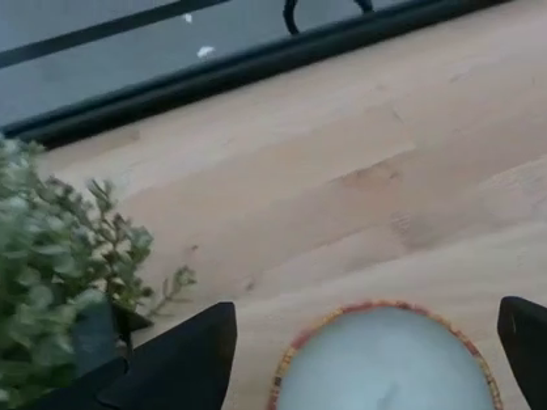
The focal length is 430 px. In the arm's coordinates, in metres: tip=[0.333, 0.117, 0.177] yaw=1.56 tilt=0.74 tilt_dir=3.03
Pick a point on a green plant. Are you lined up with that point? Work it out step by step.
Green plant: pixel (9, 295)
Going straight down, the gripper lands at: (360, 318)
Gap right in the picture ≈ -0.100 m
Gap up in the picture ≈ 0.008 m
Picture right, in the arm's axes = (cos(yaw), sin(yaw)) = (cos(1.56), sin(1.56)) = (0.011, 1.000)
Picture up, in the arm's axes = (-sin(yaw), cos(yaw)) = (-1.000, 0.011)
Move = gap right × picture right + gap up × picture up = -0.100 × (0.011, 1.000) + 0.008 × (-1.000, 0.011) = (-0.009, -0.100) m
New position = tip + move = (0.333, 0.117) + (-0.009, -0.100) = (0.324, 0.017) m
Length of the move = √((-0.009)² + (-0.100)²) = 0.100 m
Lined up (within 0.02 m)? 0.100 ≥ 0.02, so no
